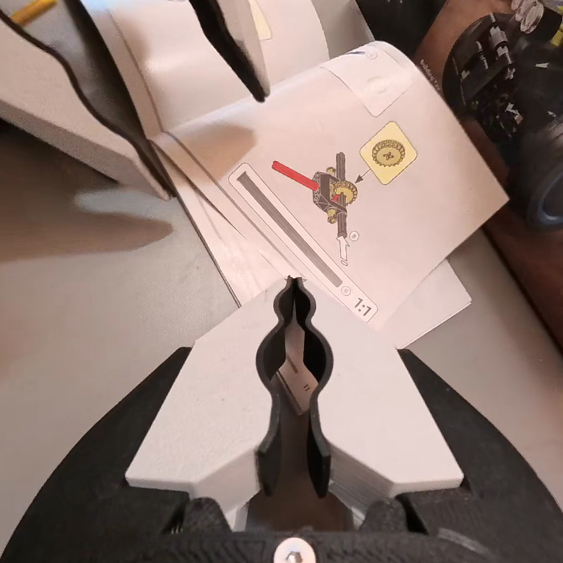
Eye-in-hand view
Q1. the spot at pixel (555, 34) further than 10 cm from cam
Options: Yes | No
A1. Yes

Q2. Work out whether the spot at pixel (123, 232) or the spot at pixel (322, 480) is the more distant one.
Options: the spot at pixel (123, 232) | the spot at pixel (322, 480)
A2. the spot at pixel (123, 232)

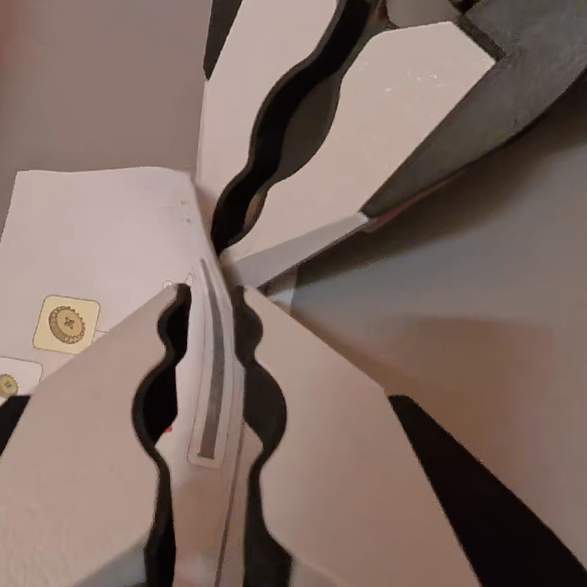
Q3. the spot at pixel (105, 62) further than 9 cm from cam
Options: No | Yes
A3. Yes

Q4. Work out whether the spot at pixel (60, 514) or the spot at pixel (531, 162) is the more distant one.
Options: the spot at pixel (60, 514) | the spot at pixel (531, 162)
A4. the spot at pixel (531, 162)

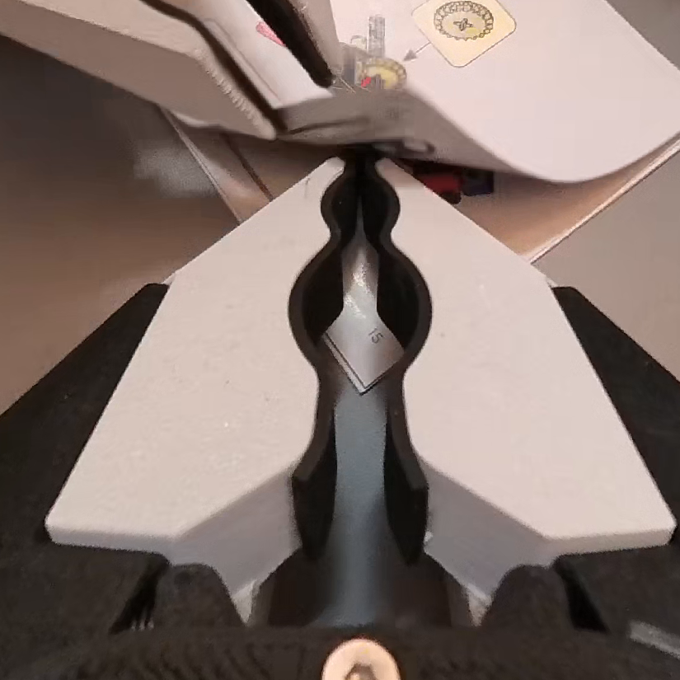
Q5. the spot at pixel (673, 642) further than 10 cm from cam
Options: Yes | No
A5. No

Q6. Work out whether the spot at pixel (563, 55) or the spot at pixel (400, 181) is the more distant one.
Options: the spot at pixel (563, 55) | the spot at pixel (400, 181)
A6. the spot at pixel (563, 55)

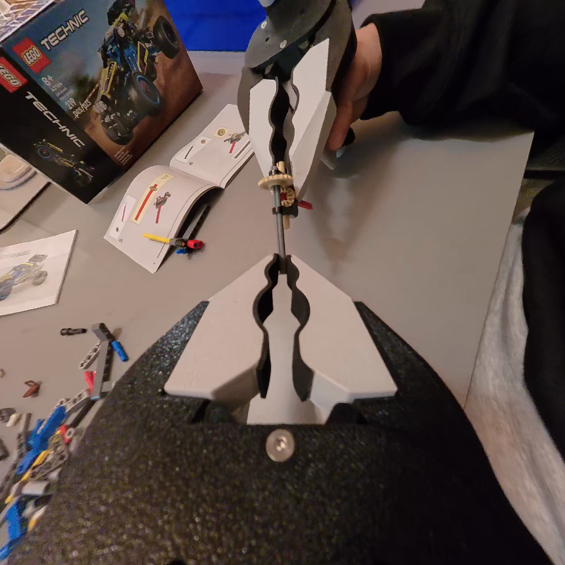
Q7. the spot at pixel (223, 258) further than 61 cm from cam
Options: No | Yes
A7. No

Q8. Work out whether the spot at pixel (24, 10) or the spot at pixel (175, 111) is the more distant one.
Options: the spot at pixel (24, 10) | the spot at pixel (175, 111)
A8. the spot at pixel (175, 111)

